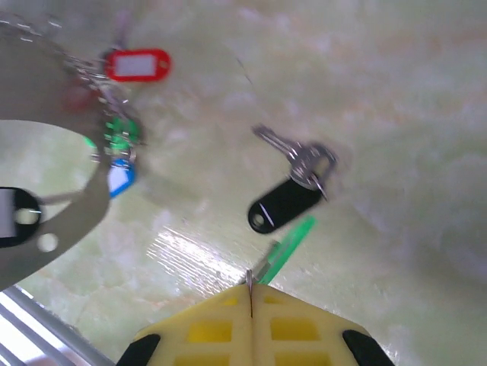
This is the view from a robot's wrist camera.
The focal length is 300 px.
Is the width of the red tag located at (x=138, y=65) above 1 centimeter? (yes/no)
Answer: Yes
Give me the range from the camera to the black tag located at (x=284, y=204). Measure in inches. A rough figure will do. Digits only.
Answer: 7
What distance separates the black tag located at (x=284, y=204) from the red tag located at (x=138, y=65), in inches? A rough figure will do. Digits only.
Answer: 6
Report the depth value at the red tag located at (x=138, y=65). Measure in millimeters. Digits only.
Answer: 211
